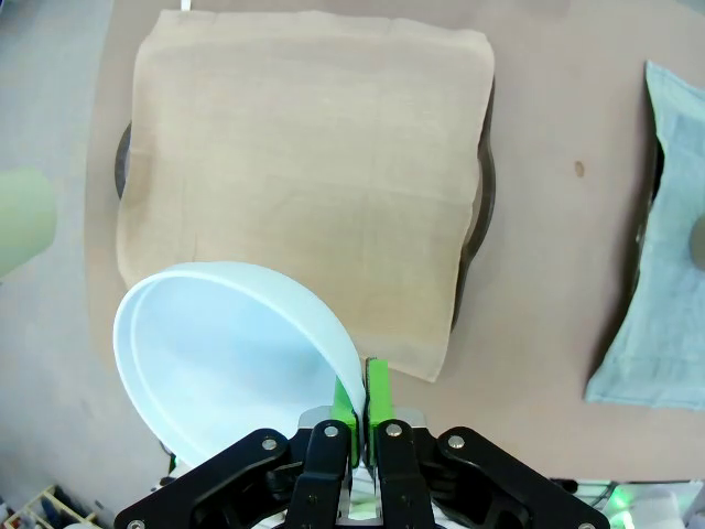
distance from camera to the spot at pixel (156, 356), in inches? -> around 6.9 inches
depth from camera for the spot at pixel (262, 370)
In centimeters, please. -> around 17.9 centimeters
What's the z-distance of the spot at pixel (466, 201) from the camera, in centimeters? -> around 36.2 centimeters
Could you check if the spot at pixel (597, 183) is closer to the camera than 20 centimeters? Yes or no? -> no
